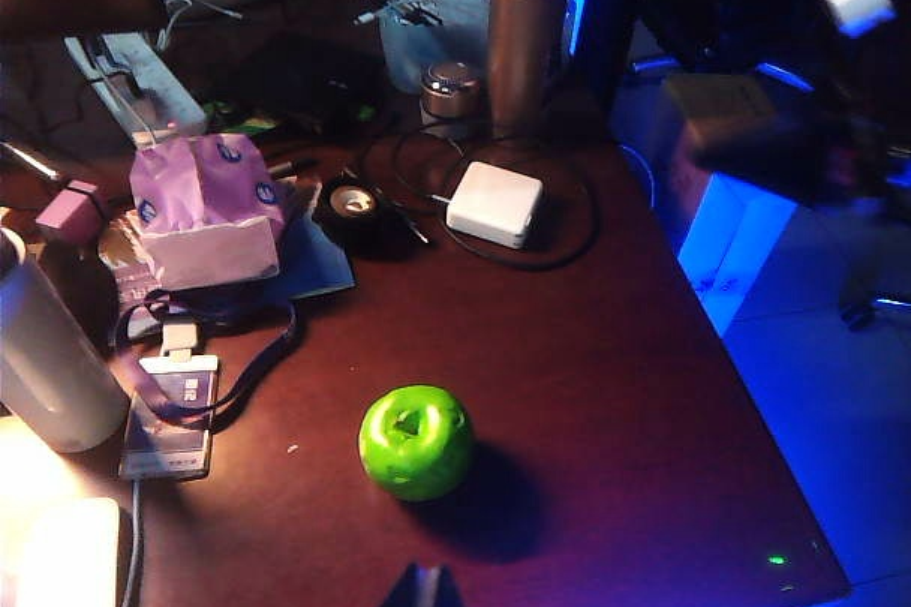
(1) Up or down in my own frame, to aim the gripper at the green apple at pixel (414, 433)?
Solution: down
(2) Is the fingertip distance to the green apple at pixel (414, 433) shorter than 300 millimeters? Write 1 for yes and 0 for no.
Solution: 0
